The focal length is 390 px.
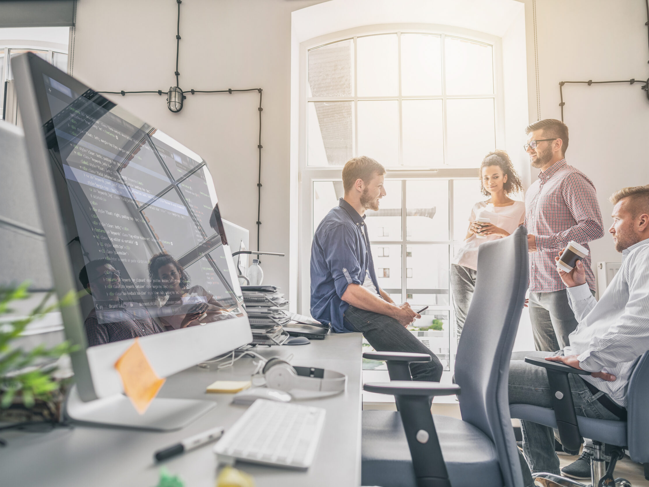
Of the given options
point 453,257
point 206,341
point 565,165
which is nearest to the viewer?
point 206,341

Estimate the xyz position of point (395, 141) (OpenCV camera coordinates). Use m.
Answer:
(0.56, -0.79, 2.97)

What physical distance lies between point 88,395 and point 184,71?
295cm

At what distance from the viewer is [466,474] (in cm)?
90

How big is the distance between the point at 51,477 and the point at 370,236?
2.57m

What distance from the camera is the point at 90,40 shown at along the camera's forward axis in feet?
9.79

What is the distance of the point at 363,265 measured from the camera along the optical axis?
203cm

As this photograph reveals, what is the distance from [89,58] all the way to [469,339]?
10.9ft

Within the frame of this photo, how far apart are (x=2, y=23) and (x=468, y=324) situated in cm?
411

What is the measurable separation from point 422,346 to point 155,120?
8.18 ft

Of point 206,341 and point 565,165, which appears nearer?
point 206,341

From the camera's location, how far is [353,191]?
2.17m

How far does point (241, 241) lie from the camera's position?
1835 millimetres

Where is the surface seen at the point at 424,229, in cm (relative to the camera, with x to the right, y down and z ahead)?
(76, -10, 286)

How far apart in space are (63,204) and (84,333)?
0.17 m

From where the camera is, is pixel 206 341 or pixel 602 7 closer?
pixel 206 341

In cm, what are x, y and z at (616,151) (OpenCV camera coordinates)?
(199, -62, 254)

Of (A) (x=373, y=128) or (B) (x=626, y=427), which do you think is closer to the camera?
(B) (x=626, y=427)

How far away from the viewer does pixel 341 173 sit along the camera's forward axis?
2851 mm

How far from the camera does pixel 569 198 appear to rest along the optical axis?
218 centimetres

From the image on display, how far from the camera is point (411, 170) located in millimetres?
2892

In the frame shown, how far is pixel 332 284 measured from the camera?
1933 mm

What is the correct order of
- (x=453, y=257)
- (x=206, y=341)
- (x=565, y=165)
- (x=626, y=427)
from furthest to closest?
1. (x=453, y=257)
2. (x=565, y=165)
3. (x=626, y=427)
4. (x=206, y=341)
